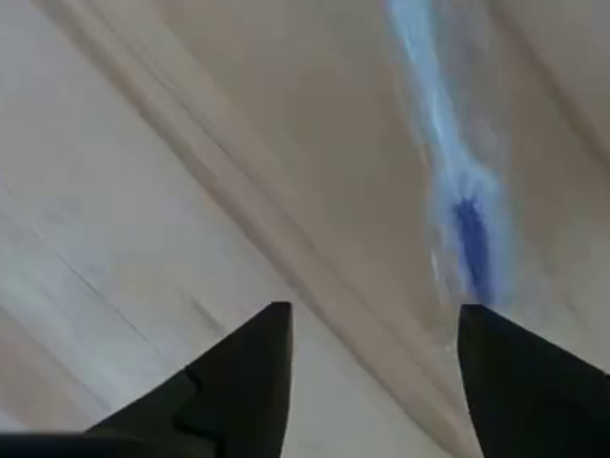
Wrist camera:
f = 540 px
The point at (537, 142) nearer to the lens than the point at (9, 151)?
yes
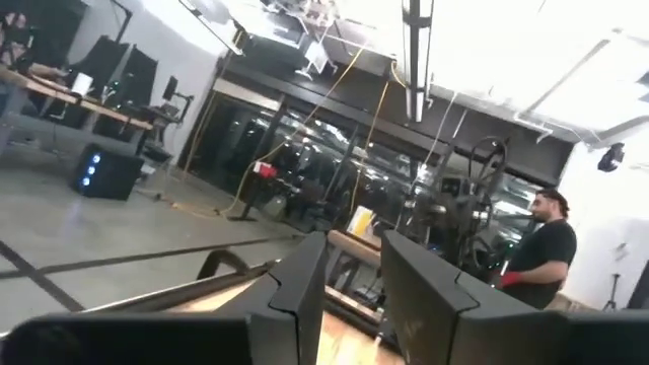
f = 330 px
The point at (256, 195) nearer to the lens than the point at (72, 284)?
no
